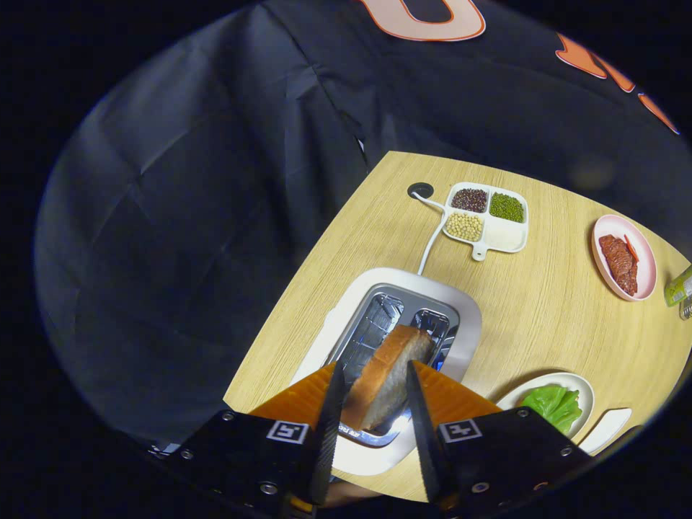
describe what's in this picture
A two-jaw gripper holds a slice of bread over a toaster on a wooden table, with a divided dish of beans, a pink bowl of reddish food and a plate of leafy greens nearby.
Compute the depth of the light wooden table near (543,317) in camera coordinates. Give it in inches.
9.8 inches.
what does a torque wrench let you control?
It lets you control how much torque you apply when tightening a fastener.
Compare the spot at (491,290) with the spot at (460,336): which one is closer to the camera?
The spot at (460,336).
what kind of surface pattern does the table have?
It has a light wood-grain pattern.
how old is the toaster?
Can't tell its age from a photo.
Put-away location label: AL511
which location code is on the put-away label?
AL511
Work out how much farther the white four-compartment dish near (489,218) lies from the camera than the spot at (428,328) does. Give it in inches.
7.1 inches.
